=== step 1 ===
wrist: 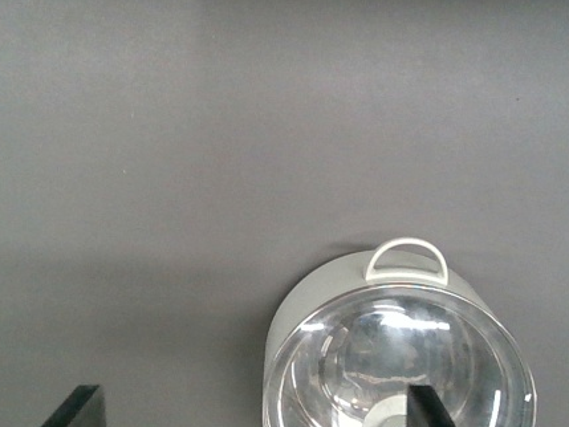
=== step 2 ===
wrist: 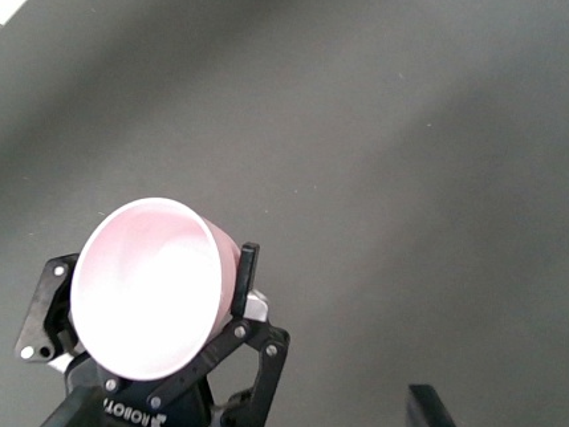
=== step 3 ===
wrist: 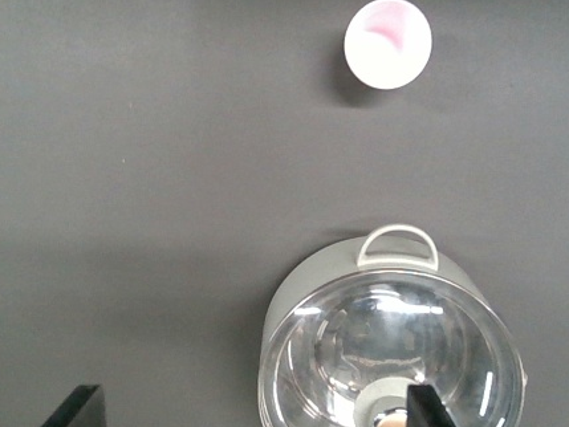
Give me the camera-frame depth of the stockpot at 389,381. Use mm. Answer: Estimated at 426 millimetres.
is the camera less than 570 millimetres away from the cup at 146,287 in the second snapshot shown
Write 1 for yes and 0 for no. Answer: 1
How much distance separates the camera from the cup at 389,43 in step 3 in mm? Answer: The depth is 527 millimetres.
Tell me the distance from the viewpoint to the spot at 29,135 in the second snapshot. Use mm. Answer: Roughly 628 millimetres from the viewpoint.
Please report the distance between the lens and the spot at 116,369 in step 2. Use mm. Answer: 240 millimetres or so.
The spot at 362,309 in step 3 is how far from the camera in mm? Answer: 555 millimetres from the camera.
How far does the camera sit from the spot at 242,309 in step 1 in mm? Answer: The camera is 576 millimetres from the spot at 242,309 in step 1.
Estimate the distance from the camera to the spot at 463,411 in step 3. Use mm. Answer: It's 522 millimetres away.
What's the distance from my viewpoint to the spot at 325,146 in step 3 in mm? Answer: 557 millimetres from the camera.
